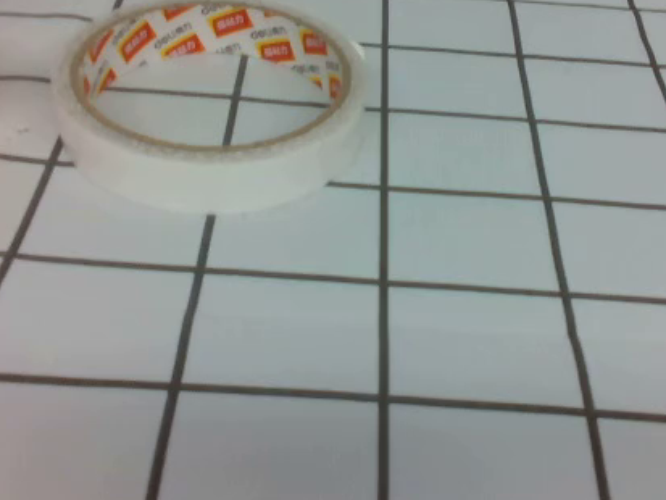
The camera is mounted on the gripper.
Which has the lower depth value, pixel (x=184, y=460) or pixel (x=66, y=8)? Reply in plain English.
Pixel (x=184, y=460), it seems.
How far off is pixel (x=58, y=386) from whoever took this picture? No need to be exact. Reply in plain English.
Estimated at 0.26 m.
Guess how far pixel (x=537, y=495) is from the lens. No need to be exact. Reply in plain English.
The camera is 0.25 m from pixel (x=537, y=495).
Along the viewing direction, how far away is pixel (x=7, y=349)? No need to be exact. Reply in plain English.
That's 0.26 m.
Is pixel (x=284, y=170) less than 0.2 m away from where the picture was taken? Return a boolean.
False
